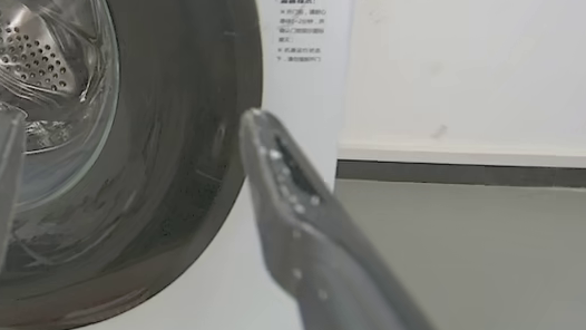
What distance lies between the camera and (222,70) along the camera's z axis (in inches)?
13.22

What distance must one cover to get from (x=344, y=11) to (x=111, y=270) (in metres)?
0.260

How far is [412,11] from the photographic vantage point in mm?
1021

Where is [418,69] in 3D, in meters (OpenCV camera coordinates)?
(0.217, -0.174, 1.080)

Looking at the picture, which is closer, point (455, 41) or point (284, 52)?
point (284, 52)

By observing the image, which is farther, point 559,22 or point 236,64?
point 559,22

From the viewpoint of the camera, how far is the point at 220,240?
0.479 meters

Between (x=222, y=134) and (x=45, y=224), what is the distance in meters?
0.193

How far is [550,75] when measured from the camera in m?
1.091

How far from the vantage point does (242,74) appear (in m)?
0.336

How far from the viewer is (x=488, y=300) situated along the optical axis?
0.934 meters

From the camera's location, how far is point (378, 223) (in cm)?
107.2

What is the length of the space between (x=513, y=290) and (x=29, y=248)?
750 millimetres

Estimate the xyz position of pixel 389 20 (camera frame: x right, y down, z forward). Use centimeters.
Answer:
(16.4, -25.4, 102.8)

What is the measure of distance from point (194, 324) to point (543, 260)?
68.0 centimetres

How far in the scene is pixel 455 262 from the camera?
1003mm

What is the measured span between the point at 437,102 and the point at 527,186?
0.819 ft

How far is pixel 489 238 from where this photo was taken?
1063 mm

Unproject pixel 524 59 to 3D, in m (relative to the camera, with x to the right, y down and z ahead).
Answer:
(0.384, -0.185, 1.073)

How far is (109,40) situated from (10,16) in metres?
0.122
